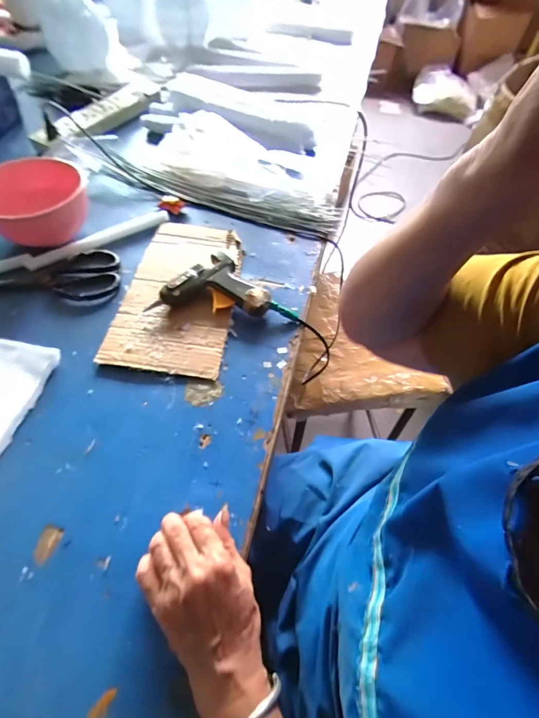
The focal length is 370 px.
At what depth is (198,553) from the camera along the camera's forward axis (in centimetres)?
27.6

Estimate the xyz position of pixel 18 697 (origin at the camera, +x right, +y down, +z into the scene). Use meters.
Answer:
(-0.188, 0.255, 0.257)

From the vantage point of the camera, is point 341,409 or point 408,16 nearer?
point 341,409

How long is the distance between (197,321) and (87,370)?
0.469 ft

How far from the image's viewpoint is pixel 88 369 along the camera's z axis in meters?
0.43

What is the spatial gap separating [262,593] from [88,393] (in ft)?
0.95

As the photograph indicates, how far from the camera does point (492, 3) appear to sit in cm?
178.2

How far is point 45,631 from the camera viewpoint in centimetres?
28.2

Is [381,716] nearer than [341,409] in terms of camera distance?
Yes

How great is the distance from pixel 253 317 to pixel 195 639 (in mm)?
355

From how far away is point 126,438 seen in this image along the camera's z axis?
0.39 m

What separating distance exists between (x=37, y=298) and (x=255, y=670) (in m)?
0.49

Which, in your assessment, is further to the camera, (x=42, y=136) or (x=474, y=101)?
(x=474, y=101)

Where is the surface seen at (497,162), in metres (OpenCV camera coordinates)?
(0.082, -0.070, 0.141)

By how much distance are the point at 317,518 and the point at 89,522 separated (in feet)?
0.74

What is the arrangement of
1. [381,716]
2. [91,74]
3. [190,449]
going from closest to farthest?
[381,716], [190,449], [91,74]

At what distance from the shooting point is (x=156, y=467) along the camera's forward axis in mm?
370

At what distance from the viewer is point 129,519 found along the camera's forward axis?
337 mm

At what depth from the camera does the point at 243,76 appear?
89.9 cm

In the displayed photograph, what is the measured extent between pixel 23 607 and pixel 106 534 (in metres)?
0.08

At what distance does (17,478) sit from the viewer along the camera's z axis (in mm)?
353

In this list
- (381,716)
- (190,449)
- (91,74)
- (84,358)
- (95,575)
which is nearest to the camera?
(381,716)

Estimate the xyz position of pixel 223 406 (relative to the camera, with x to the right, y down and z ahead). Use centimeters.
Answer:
(-5.3, 5.5, 41.3)
